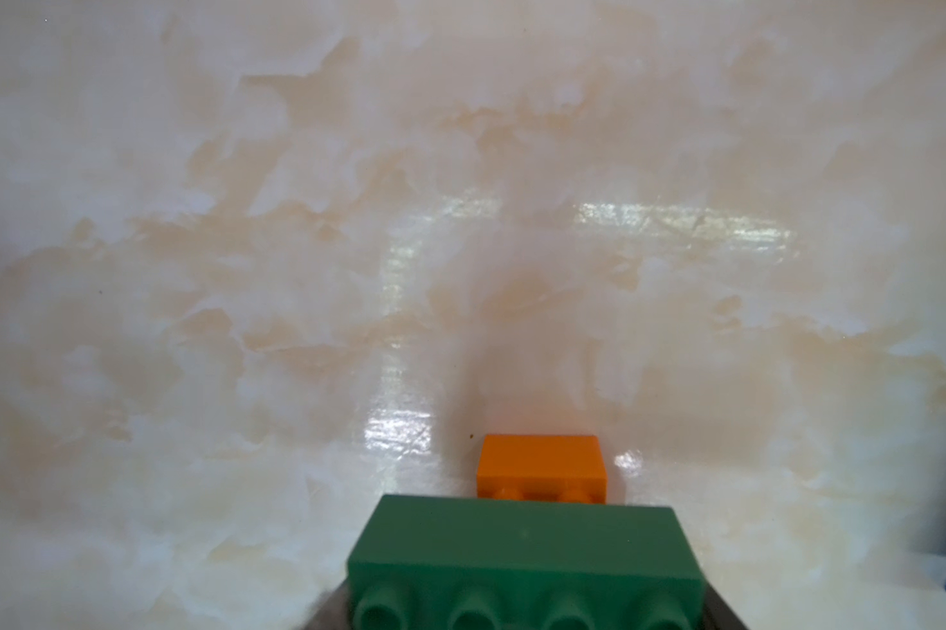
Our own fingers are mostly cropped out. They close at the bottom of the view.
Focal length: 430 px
### how do i move the hand so it points straight at the small orange lego brick at (537, 467), left/right and up/down
Right: 0.5cm, up: 1.6cm.

### How far must the jaws travel forward to reach the level of the small orange lego brick at (537, 467)?
~2.1cm.

